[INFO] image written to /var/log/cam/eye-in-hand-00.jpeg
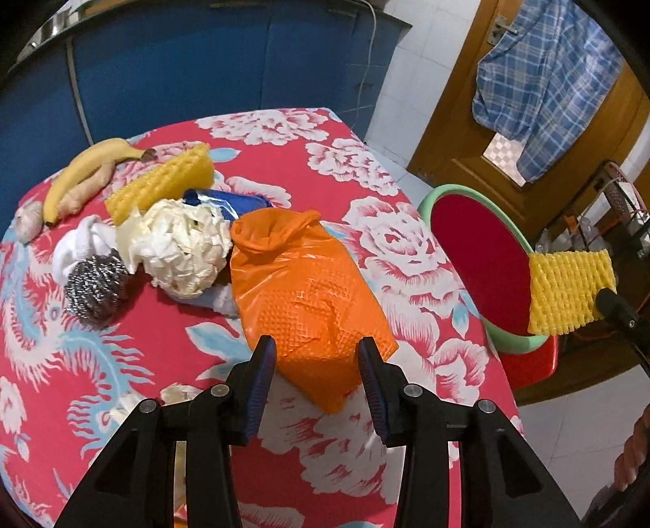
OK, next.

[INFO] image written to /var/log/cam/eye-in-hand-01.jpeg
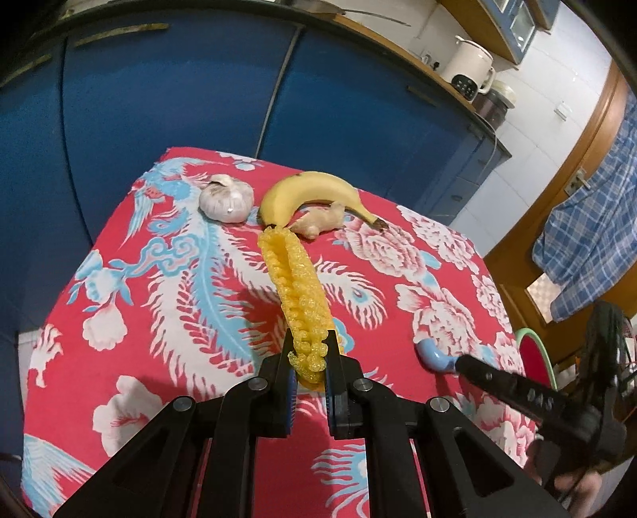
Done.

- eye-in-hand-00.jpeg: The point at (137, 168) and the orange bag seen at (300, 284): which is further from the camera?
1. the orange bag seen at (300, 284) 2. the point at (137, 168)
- 2.
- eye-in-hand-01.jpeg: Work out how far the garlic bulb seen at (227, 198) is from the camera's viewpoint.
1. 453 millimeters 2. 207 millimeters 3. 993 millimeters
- 2.
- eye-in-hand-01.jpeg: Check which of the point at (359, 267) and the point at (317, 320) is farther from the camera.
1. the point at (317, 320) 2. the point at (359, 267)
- 2.
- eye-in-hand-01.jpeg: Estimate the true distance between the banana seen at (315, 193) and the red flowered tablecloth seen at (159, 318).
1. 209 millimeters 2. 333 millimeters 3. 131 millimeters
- 1.
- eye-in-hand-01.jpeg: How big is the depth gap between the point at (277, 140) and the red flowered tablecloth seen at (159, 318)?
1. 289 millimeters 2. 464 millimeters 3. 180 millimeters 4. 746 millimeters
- 1.
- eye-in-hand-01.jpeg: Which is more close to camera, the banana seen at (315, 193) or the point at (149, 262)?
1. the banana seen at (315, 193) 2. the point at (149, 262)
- 2.
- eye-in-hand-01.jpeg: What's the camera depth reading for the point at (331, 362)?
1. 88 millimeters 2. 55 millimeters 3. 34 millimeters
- 1.
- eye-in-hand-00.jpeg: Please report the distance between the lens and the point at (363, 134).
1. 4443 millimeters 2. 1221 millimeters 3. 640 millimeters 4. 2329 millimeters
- 2.
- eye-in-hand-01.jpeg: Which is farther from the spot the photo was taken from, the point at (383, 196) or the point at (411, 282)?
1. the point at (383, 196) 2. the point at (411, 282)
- 1.
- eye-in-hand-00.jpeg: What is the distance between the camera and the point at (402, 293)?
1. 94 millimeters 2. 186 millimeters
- 2.
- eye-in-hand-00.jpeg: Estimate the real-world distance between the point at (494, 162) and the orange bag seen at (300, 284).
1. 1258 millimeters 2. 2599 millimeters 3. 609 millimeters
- 1.
